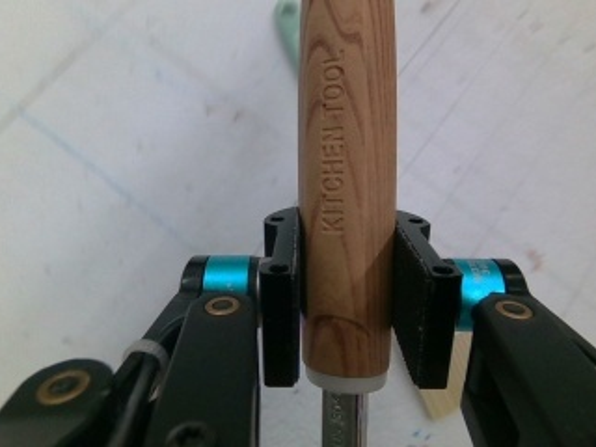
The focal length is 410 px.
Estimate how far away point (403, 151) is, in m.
0.191
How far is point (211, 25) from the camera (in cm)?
19.9
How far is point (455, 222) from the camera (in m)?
0.186
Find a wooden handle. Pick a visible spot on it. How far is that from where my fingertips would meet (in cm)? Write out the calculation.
Where the fingertips would meet: at (338, 250), depth: about 11.4 cm
Wooden handle: at (349, 60), depth: about 9.0 cm
Ahead = object depth - fingertip depth = 9.0 - 11.4 = -2.4 cm
Right of the fingertips: about 0.0 cm
Down from the fingertips: about -4.4 cm
Total distance = sqrt(ahead^2 + right^2 + down^2) = sqrt((-2.4)^2 + 0.0^2 + (-4.4)^2) = 5.0 cm
